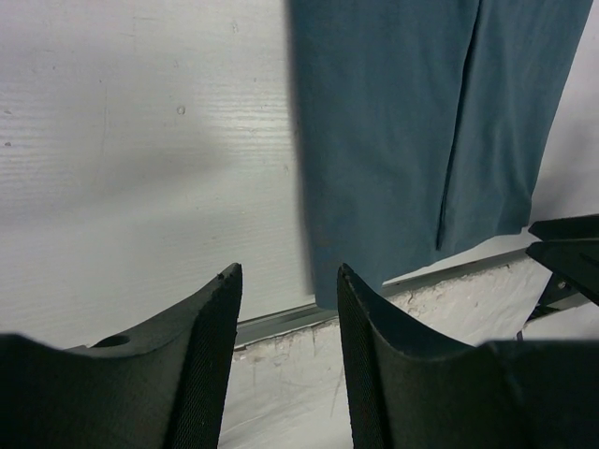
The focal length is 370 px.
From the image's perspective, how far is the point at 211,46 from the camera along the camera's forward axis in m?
0.17

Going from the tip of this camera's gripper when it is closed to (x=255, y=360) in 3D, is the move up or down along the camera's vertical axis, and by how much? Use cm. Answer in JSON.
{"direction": "down", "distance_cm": 7.3}

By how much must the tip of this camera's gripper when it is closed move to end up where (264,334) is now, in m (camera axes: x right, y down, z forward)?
(-0.022, 0.055, 0.121)

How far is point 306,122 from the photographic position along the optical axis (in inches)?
8.08

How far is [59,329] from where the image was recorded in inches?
7.99

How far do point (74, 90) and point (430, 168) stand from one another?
216 mm

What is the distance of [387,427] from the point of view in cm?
6.9

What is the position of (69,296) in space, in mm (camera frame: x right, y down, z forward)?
(-129, 38, 197)

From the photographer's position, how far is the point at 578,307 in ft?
1.74

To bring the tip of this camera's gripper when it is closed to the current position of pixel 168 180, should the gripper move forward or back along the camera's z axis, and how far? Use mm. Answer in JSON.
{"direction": "forward", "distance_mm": 43}

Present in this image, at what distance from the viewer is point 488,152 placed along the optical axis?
27.9 centimetres

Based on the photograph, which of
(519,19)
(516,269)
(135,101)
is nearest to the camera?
(135,101)

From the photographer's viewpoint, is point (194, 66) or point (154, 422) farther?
point (194, 66)

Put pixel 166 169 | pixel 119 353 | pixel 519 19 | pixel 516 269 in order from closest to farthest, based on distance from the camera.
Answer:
pixel 119 353 < pixel 166 169 < pixel 519 19 < pixel 516 269

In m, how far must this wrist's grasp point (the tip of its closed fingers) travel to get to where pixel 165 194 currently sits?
0.09

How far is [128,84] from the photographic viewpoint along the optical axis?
6.45 inches

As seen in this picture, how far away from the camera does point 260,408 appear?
0.987 ft

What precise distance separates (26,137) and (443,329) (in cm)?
36.9

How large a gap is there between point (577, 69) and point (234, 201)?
29.7 cm

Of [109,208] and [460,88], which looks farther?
[460,88]

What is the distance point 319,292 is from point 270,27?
16.8cm

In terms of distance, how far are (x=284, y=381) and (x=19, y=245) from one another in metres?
0.21

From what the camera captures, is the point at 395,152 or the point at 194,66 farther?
the point at 395,152

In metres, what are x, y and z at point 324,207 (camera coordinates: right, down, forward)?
(0.012, -0.013, 0.232)

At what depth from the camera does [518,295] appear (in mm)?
413

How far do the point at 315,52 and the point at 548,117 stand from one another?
224 millimetres

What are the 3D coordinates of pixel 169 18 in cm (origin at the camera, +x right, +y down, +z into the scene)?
(-6.0, -9.2, 15.9)
